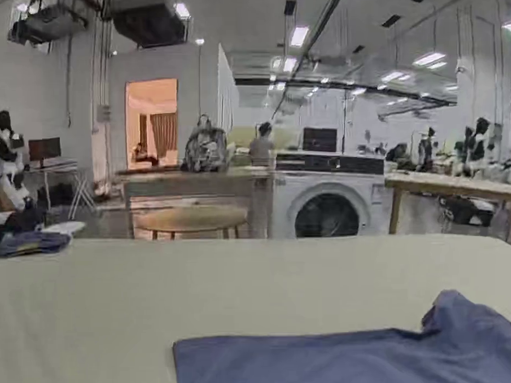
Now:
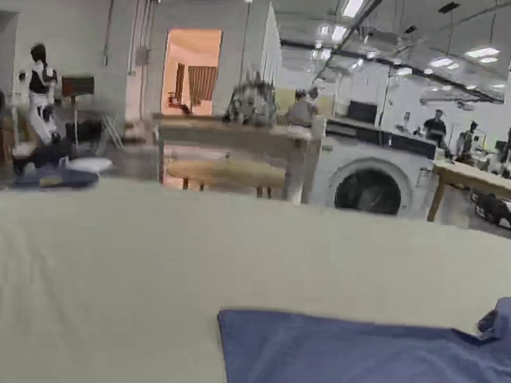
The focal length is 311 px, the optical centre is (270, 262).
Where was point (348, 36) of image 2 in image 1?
[299, 66]
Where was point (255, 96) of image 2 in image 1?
[208, 142]
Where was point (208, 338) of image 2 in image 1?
[167, 368]
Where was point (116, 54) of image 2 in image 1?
[78, 113]
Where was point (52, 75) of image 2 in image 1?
[19, 140]
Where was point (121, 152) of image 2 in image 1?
[93, 212]
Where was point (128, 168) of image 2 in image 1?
[101, 227]
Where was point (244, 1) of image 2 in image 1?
[195, 45]
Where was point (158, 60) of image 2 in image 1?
[119, 115]
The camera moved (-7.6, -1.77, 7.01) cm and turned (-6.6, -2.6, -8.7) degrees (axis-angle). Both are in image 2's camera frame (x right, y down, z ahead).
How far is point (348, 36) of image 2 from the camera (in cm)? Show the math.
In image 1: (299, 66)
Lens distortion: too large to triangulate
Depth ≈ 665.7 cm
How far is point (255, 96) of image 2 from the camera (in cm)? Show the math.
In image 1: (208, 142)
Lens distortion: too large to triangulate
Depth ≈ 149.6 cm
